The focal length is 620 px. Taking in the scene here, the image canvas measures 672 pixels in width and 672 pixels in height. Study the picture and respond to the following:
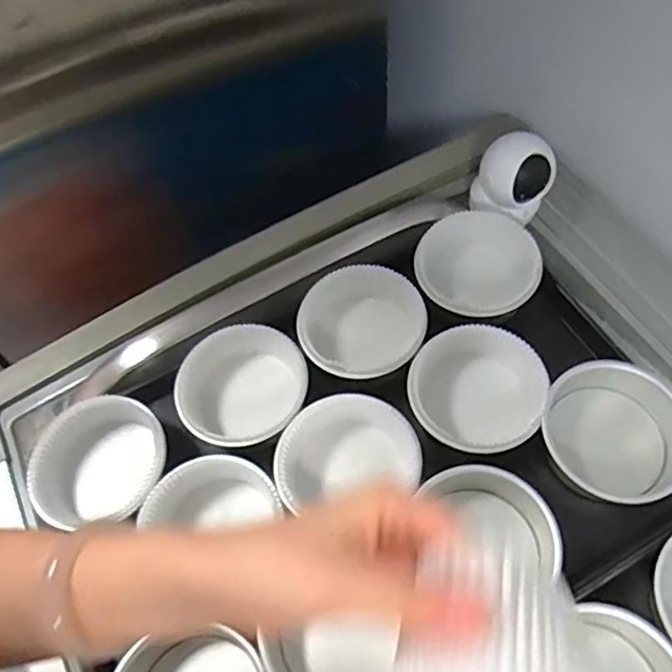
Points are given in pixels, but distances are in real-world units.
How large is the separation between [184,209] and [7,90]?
332 mm

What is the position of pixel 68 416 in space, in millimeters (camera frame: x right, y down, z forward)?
(-275, 83, 640)

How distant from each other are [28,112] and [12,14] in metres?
0.25

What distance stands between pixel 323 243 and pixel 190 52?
1.526 feet

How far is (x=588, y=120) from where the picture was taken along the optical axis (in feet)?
3.84

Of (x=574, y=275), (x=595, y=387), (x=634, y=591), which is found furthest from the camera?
(x=574, y=275)

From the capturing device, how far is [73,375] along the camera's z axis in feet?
2.38

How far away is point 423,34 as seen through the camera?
102.9cm

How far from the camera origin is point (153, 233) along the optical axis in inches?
45.04

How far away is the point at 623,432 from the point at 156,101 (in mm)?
847

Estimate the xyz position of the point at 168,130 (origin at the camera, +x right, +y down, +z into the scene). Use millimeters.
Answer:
(-281, -345, 1051)

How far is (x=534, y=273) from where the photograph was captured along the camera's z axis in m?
0.67

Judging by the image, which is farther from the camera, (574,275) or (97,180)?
(97,180)

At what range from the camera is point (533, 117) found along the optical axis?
1177mm

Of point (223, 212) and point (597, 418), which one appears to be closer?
point (597, 418)

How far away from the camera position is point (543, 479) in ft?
1.95

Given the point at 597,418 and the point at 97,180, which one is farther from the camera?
the point at 97,180

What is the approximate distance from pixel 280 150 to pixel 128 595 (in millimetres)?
984

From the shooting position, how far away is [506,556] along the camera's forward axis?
0.23 meters

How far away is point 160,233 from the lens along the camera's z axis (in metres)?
1.15

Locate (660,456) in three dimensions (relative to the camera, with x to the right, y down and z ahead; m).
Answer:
(0.321, 0.119, 0.609)

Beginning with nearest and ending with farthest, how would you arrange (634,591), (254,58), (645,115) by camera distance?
(634,591) < (254,58) < (645,115)

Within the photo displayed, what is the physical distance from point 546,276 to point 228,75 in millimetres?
645
